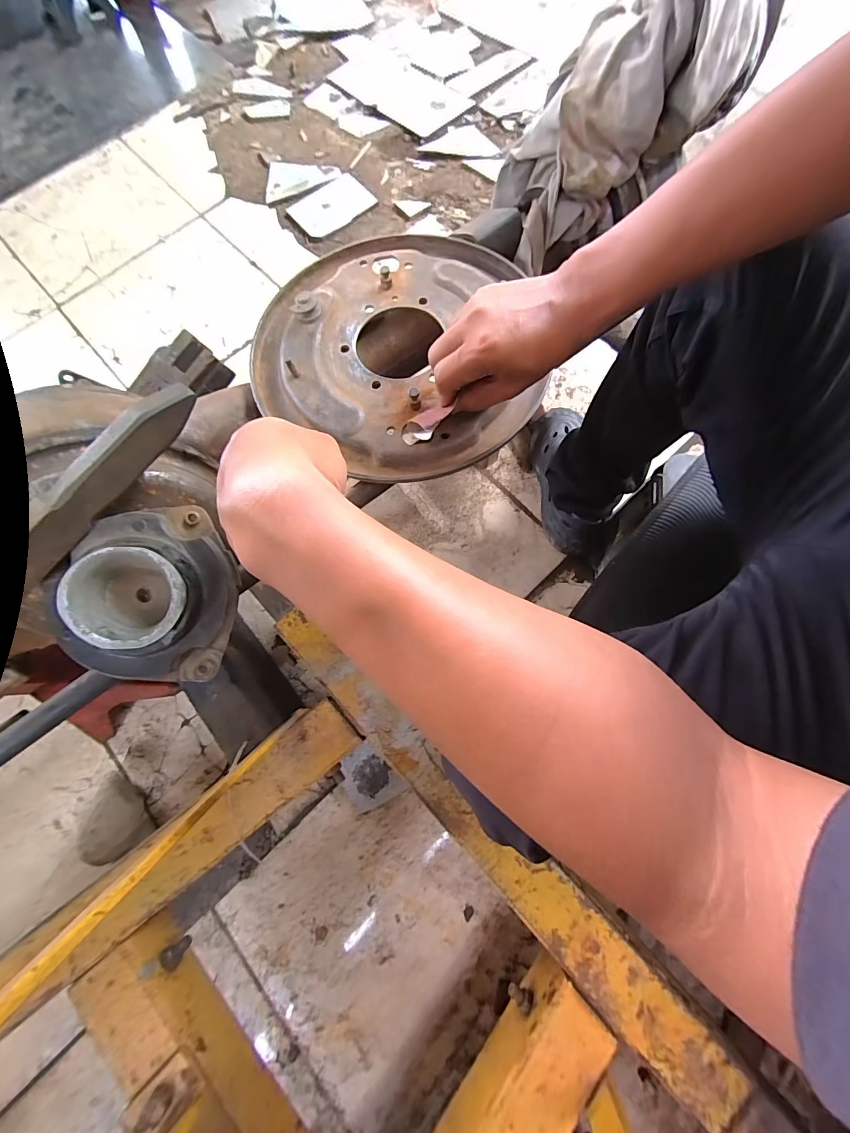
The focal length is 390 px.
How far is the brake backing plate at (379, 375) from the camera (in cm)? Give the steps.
Edges: (249, 377), (548, 377)
Actual size: about 30.4 cm
Size in pixels = 548 - 249 = 299 px
Depth = focal length * actual size / size in pixels = 390 * 30.4 / 299 = 39.7 cm
